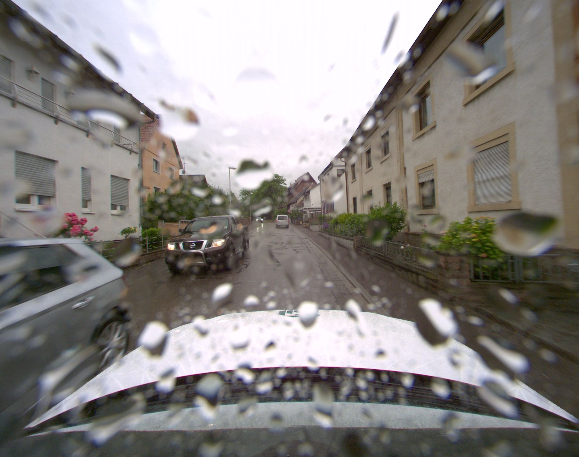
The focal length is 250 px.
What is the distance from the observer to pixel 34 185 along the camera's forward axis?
6862 millimetres

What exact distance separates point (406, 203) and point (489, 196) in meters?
4.09

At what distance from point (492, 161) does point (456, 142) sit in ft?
4.66

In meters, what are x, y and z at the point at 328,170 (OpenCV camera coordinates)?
(4.63, -6.62, 28.37)

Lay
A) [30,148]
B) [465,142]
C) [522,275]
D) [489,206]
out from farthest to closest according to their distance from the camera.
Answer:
[30,148] → [465,142] → [489,206] → [522,275]

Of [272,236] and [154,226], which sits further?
[272,236]

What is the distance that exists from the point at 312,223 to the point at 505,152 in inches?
847

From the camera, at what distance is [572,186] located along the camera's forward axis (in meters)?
3.72

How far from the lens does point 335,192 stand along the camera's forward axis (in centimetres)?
2652

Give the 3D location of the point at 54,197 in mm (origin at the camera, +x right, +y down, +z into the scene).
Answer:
(-6826, -901, 7394)

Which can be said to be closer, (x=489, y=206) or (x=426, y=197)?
(x=489, y=206)

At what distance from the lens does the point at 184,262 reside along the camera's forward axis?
22.6 ft

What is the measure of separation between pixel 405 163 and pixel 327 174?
68.6ft

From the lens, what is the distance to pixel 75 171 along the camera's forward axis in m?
7.96

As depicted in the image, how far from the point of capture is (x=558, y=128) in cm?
382

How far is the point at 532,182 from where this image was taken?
14.4 feet

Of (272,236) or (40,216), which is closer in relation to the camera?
(40,216)

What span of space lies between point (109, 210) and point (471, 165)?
38.5ft

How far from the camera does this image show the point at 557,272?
400 cm

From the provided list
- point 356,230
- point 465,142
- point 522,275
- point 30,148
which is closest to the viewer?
point 522,275

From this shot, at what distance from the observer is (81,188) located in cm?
821

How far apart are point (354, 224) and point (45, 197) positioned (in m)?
11.0

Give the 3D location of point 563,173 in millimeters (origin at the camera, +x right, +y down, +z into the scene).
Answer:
(4378, -862, 3801)
